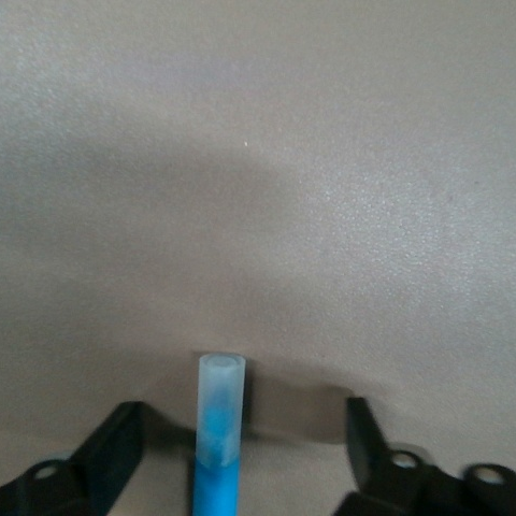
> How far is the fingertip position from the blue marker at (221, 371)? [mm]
about 37 millimetres
